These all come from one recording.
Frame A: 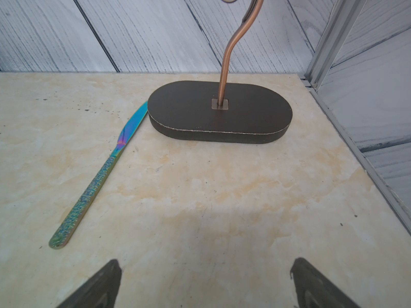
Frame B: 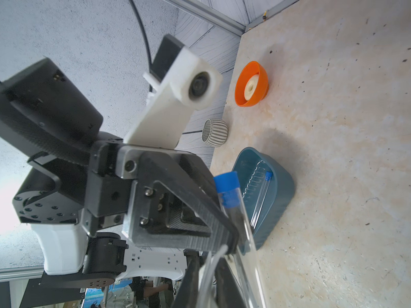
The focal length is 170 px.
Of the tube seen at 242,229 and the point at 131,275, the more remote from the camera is the point at 131,275.
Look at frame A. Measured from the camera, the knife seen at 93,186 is 18.3 cm away.
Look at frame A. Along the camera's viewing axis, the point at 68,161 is 20.5 cm out.
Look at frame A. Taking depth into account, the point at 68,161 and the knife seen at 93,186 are 5.3 cm apart.
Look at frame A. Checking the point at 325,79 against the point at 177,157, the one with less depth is the point at 177,157.
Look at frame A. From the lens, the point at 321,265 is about 14.8 cm away.
